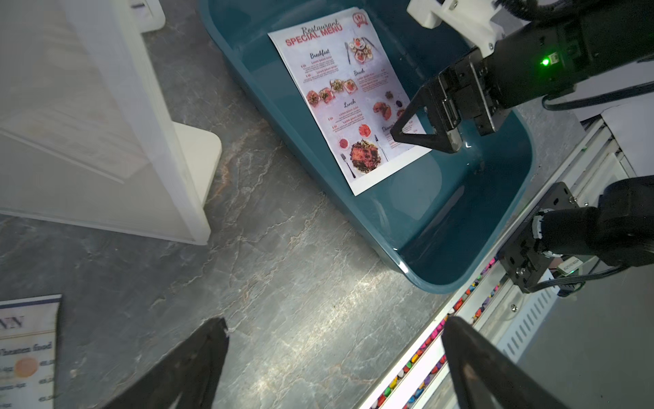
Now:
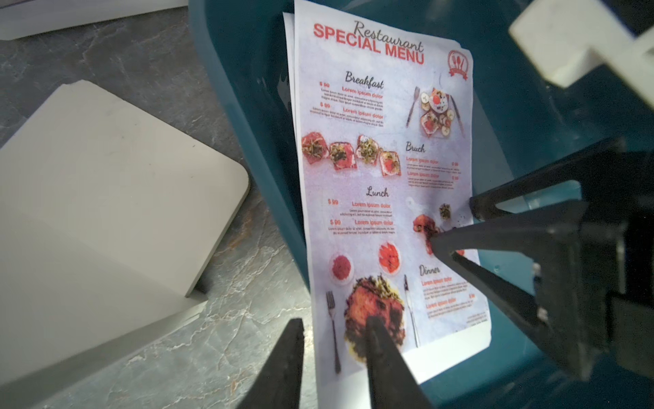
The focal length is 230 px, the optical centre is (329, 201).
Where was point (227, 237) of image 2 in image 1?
[213, 187]
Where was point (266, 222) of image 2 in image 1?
[240, 170]
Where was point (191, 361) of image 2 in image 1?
[206, 288]
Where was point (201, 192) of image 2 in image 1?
[185, 156]
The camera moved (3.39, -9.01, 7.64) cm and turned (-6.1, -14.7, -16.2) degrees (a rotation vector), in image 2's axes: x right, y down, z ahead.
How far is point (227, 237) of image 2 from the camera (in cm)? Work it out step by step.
Same point in image 1: (213, 187)
Lens distortion: small
Corrected for the turn = (213, 187) rotated by (6.1, 14.7, 16.2) degrees = (289, 143)
Parallax in y = 143 - 237 = -94 px
Pixels from centre = 143 - 201 = -58 px
Depth = (focal length * move down - pixels from centre * move ahead) / parallax = (230 * (-9.01) - (-58) * 7.64) / (-94) = (-2072.3 - (-443.12)) / (-94) = -1629.18 / (-94) = 17.3 cm
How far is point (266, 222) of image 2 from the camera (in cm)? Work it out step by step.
Same point in image 1: (240, 170)
Lens distortion: small
Corrected for the turn = (240, 170) rotated by (6.1, 14.7, 16.2) degrees = (316, 132)
Parallax in y = 132 - 222 = -90 px
Pixels from centre = 132 - 201 = -69 px
Depth = (focal length * move down - pixels from centre * move ahead) / parallax = (230 * (-9.01) - (-69) * 7.64) / (-90) = (-2072.3 - (-527.16)) / (-90) = -1545.14 / (-90) = 17.2 cm
